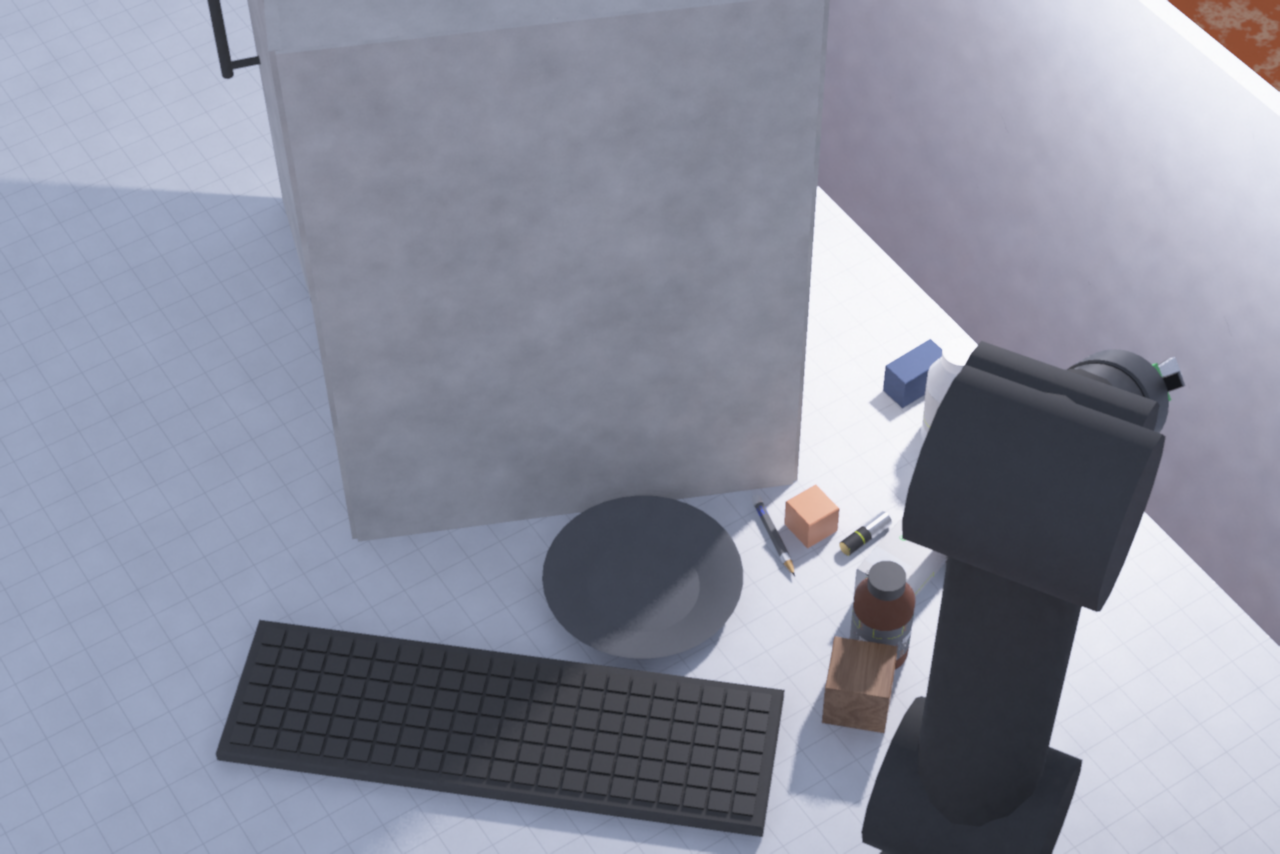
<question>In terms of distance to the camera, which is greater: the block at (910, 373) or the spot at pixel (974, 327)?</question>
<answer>spot at pixel (974, 327)</answer>
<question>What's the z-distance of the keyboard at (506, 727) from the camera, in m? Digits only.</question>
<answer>1.86</answer>
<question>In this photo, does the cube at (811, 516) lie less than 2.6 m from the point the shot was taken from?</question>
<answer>yes</answer>
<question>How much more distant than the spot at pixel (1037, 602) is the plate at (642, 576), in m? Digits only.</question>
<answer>0.60</answer>
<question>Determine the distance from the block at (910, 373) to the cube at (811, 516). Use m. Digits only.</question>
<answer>0.18</answer>
